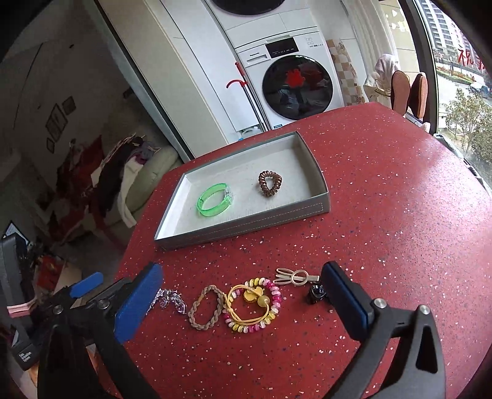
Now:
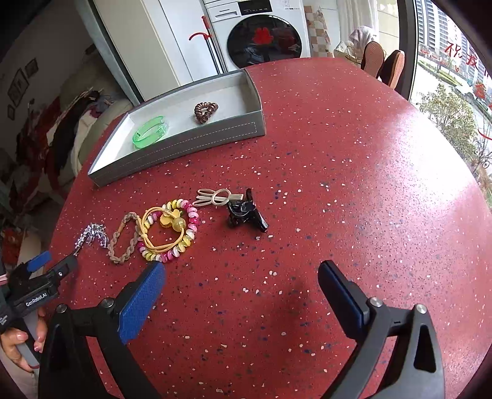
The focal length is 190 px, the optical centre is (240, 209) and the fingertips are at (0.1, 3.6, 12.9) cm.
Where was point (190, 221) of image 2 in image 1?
[274, 299]
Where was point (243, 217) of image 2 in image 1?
[321, 297]
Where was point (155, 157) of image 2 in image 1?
[228, 232]
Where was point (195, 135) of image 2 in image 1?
[269, 215]
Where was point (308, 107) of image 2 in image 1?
[361, 175]
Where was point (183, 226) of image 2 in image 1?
[268, 303]
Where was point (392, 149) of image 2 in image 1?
[434, 211]
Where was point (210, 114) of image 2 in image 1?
[277, 188]
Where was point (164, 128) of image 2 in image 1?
[230, 198]
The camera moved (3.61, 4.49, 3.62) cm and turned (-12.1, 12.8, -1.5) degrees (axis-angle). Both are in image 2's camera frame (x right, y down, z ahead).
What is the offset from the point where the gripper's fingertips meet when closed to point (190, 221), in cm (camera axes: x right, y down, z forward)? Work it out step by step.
Match in image 1: (274, 299)
Lens distortion: too large to triangulate
Depth by eye ~ 17.0 cm
Right of the camera = (x - centre x) * depth / focal length = (190 - 240) * 17.0 / 190 = -4.5 cm
Down from the camera = (y - centre y) * depth / focal length = (221 - 209) * 17.0 / 190 = 1.1 cm
From the fingertips = (right, down, depth) - fingertips = (-4.5, 1.1, 17.0) - (0.1, 3.6, 12.9) = (-4.6, -2.5, 4.1) cm
Between the fingers? no
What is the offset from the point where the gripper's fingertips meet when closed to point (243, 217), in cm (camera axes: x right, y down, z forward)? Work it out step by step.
Match in image 1: (321, 297)
Lens distortion: too large to triangulate
Depth by eye ~ 15.1 cm
Right of the camera = (x - centre x) * depth / focal length = (243 - 240) * 15.1 / 190 = 0.2 cm
Down from the camera = (y - centre y) * depth / focal length = (217 - 209) * 15.1 / 190 = 0.6 cm
From the fingertips = (right, down, depth) - fingertips = (0.2, 0.6, 15.1) - (0.1, 3.6, 12.9) = (0.1, -3.0, 2.2) cm
Between the fingers? no
